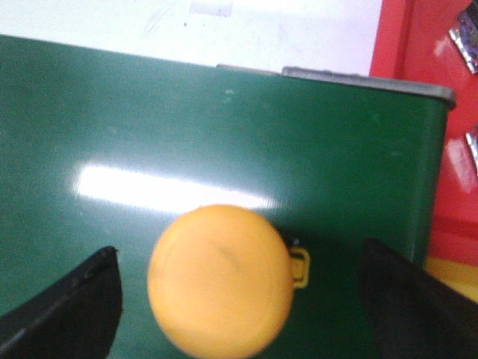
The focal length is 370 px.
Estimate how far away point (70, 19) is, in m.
0.281
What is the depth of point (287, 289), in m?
0.098
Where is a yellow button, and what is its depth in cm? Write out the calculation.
Position in the image: (221, 283)
Edges: (148, 281), (292, 281)
Span in the image = 292 - 148 = 144 px
Actual span ≈ 3.9 cm
Depth = focal length * actual span / span in the image = 370 * 3.9 / 144 = 10.0 cm
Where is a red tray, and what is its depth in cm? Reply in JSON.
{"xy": [415, 50], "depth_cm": 24.1}
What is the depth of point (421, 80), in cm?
23.6
